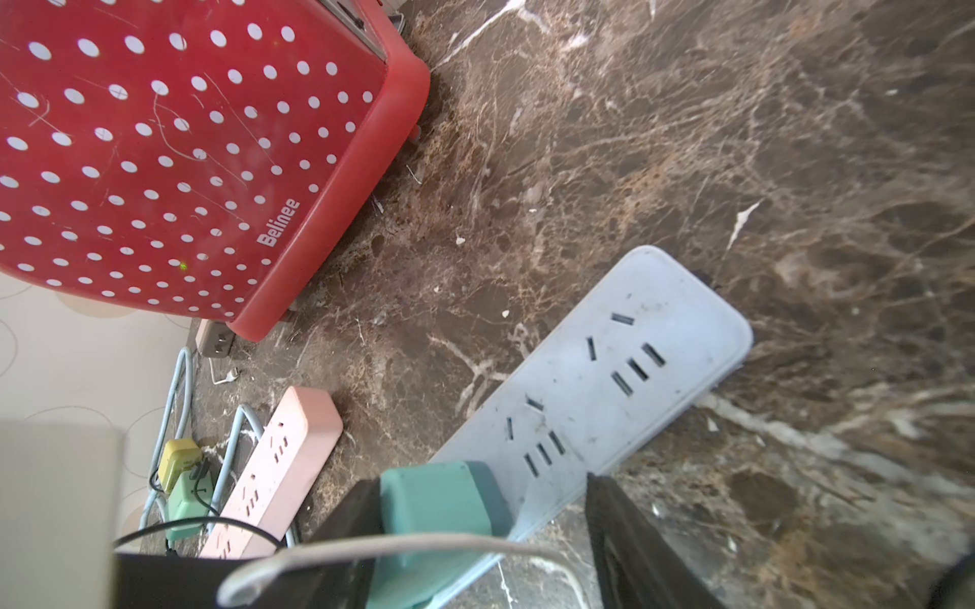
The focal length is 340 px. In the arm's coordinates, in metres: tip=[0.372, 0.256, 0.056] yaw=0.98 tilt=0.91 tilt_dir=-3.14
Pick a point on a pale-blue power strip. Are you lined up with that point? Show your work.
Pale-blue power strip: at (606, 368)
Where the gripper would land if it went straight down: (540, 476)
Error right in the picture ≈ 0.026 m
Error up in the picture ≈ 0.034 m
Picture right, in the arm's axes = (cos(yaw), sin(yaw)) = (cos(0.98), sin(0.98)) = (0.557, 0.830)
Picture up, in the arm's axes = (-sin(yaw), cos(yaw)) = (-0.830, 0.557)
Move = error right · picture right + error up · picture up = 0.026 · (0.557, 0.830) + 0.034 · (-0.830, 0.557) = (-0.014, 0.041) m
Goal = tip + move = (0.372, 0.256) + (-0.014, 0.041) = (0.358, 0.297) m
Distance to move = √((-0.014)² + 0.041²) = 0.043 m
Lined up (within 0.02 m)? 0.043 ≥ 0.02, so no
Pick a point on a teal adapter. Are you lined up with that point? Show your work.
Teal adapter: at (437, 501)
Where the gripper would land if it went straight down: (540, 476)
Error right in the picture ≈ -0.017 m
Error up in the picture ≈ -0.003 m
Picture right, in the arm's axes = (cos(yaw), sin(yaw)) = (cos(0.98), sin(0.98)) = (0.557, 0.830)
Picture up, in the arm's axes = (-sin(yaw), cos(yaw)) = (-0.830, 0.557)
Move = error right · picture right + error up · picture up = -0.017 · (0.557, 0.830) + (-0.003) · (-0.830, 0.557) = (-0.007, -0.016) m
Goal = tip + move = (0.372, 0.256) + (-0.007, -0.016) = (0.365, 0.240) m
Distance to move = √((-0.007)² + (-0.016)²) = 0.017 m
Lined up (within 0.02 m)? 0.017 < 0.02, so yes
